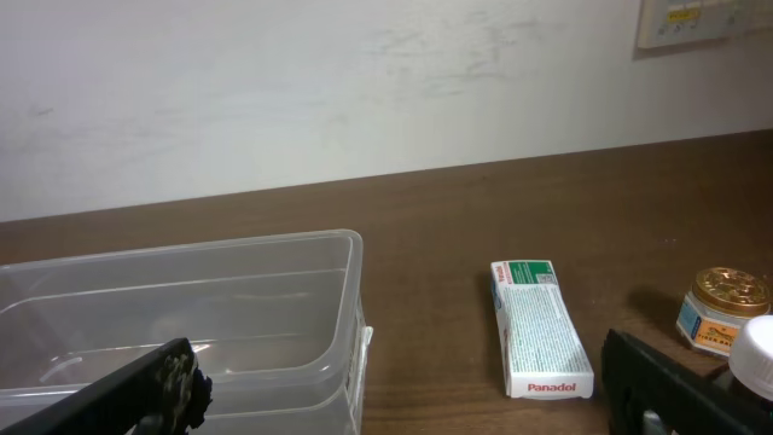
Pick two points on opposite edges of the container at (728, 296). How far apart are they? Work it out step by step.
Real size: about 5.9 cm
Edge pixels: (702, 349), (743, 272)
Apparent size = sqrt((743 - 702)^2 + (349 - 272)^2) = 87 px
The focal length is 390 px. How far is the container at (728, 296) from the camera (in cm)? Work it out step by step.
Distance from the camera = focal length * real size / apparent size = 390 * 5.9 / 87 = 26.4 cm
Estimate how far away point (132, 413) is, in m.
0.068
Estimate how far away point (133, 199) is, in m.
0.666
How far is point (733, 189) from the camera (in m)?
0.454
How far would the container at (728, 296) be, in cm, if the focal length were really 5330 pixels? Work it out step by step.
Distance from the camera = focal length * real size / apparent size = 5330 * 5.9 / 87 = 361.5 cm
